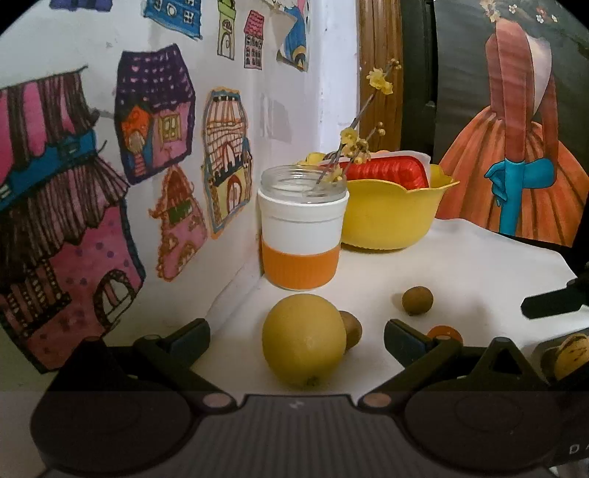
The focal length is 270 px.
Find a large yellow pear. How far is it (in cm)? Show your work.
Position in the image: (303, 332)
Opposite edges: (262, 340), (346, 340)
Size in the image = 346 - 262 = 84 px
Physical size ≈ 5.2 cm
Depth = focal length × physical size / size in the image = 270 × 5.2 / 84 = 16.7 cm
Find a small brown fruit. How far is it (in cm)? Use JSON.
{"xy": [418, 299], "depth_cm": 22.8}
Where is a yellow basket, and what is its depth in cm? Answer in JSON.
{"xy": [385, 216], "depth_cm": 28.5}
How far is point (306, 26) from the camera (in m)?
0.290
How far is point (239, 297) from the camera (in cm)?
24.6
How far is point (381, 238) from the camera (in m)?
0.311
